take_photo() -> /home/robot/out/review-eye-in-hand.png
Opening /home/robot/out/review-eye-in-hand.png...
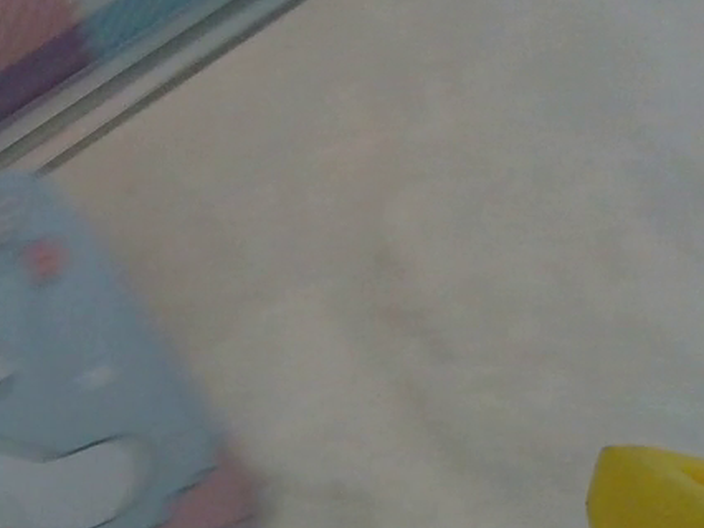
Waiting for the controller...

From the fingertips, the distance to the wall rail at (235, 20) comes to 27.4 cm.
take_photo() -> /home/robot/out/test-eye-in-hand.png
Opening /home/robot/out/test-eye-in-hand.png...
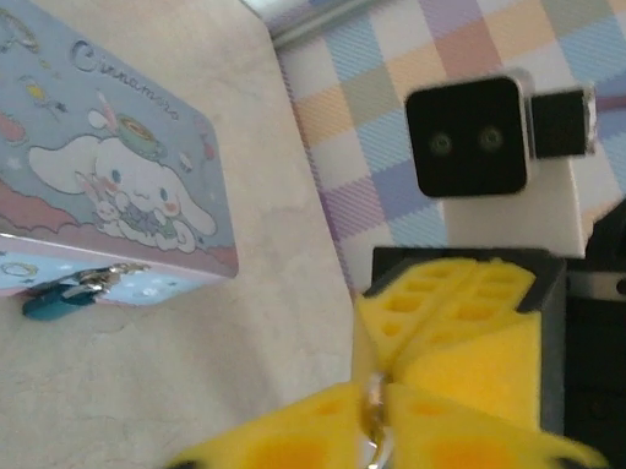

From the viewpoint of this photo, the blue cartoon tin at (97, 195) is 23.4 cm away.
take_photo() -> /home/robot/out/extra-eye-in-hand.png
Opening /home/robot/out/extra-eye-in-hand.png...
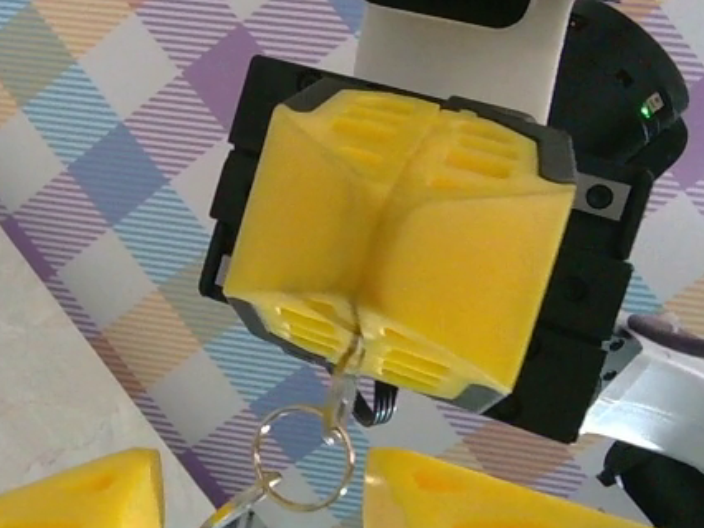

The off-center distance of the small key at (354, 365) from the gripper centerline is 1.4 cm right.
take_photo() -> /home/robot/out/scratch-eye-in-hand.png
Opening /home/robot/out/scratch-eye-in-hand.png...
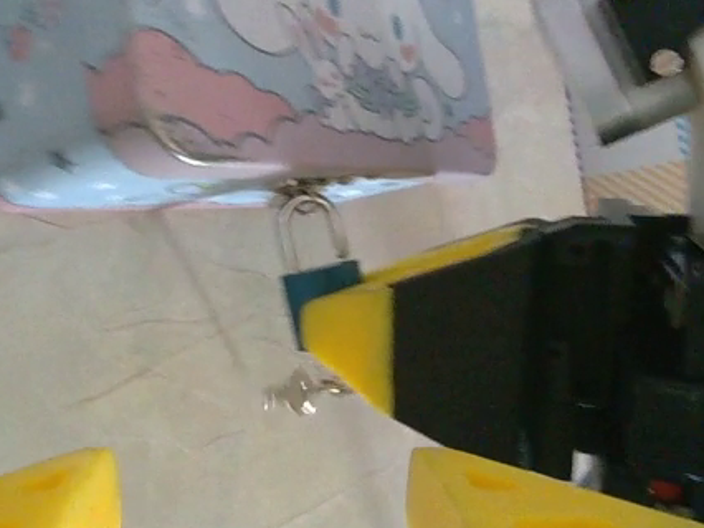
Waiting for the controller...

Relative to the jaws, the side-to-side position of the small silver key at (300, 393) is 1.5 cm right.
